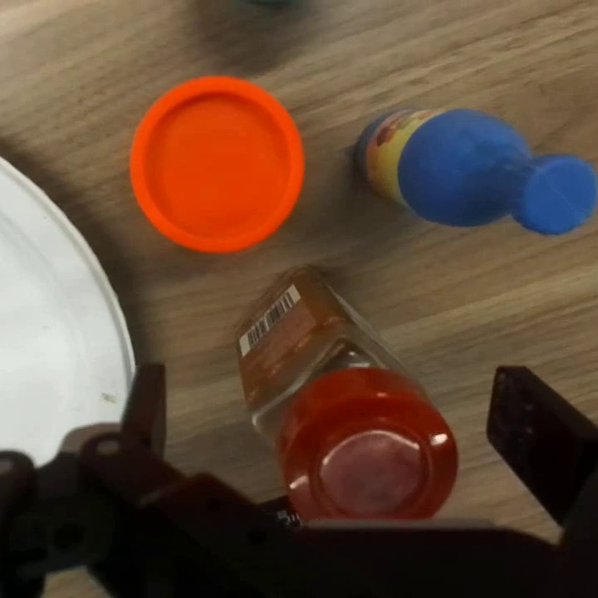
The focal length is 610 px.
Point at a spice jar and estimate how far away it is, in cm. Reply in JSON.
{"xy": [343, 412], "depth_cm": 13.7}
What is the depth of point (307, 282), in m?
0.22
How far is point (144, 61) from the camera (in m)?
0.22
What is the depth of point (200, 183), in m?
0.18
